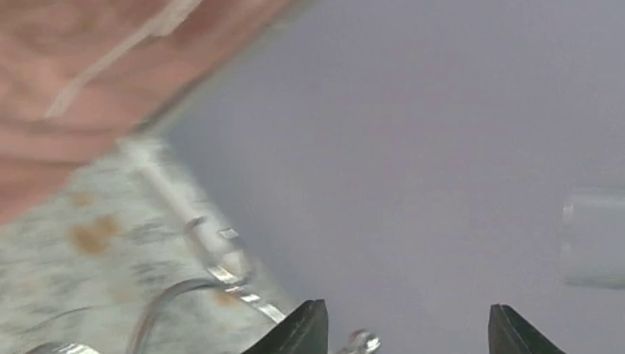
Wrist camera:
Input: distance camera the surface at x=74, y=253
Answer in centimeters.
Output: 61.3 cm
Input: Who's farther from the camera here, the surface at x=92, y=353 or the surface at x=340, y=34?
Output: The surface at x=340, y=34
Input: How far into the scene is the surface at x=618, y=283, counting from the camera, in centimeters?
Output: 31.7 cm
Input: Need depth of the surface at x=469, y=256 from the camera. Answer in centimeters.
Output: 84.4 cm
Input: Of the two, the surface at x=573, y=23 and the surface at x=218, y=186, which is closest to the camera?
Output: The surface at x=573, y=23
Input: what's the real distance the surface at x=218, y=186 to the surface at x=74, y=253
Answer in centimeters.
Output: 34.7 cm
